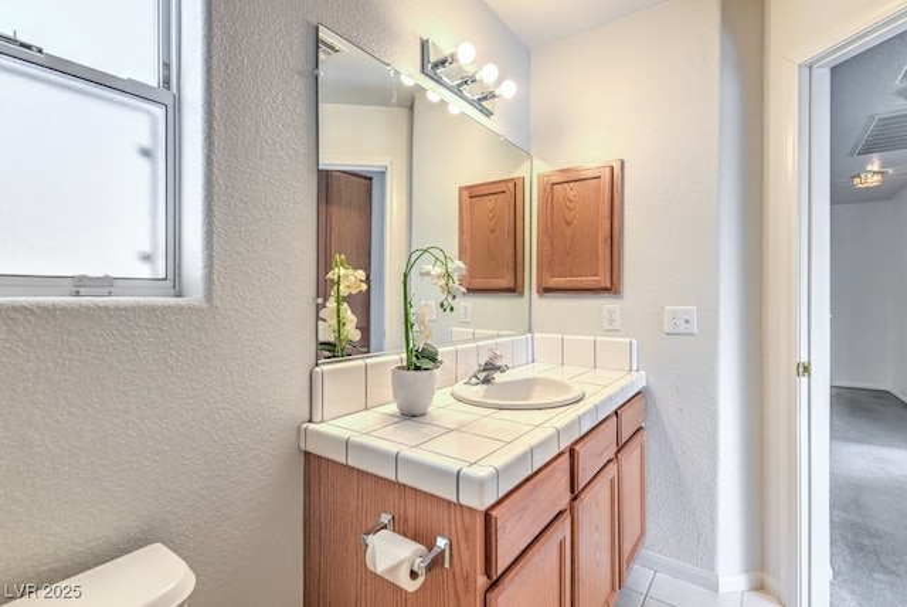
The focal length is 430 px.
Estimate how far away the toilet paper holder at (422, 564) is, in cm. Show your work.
Endpoints: (365, 531), (449, 567)
Physical span ≈ 18.1 cm
Apparent span = sqrt((449 - 365)^2 + (567 - 531)^2) = 91 px
Depth = focal length * physical span / apparent span = 430 * 18.1 / 91 = 85.5 cm
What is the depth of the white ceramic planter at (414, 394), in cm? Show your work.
Endpoints: (414, 369), (414, 417)
Physical span ≈ 12.8 cm
Apparent span = 417 - 369 = 48 px
Depth = focal length * physical span / apparent span = 430 * 12.8 / 48 = 114.7 cm
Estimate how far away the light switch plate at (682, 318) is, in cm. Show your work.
Endpoints: (663, 320), (696, 320)
Physical span ≈ 13.5 cm
Apparent span = 696 - 663 = 33 px
Depth = focal length * physical span / apparent span = 430 * 13.5 / 33 = 175.9 cm
